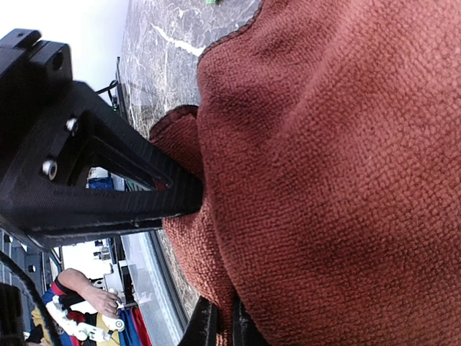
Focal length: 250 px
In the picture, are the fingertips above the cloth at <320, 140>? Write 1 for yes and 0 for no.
0
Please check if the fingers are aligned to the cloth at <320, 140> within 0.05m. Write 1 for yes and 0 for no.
0
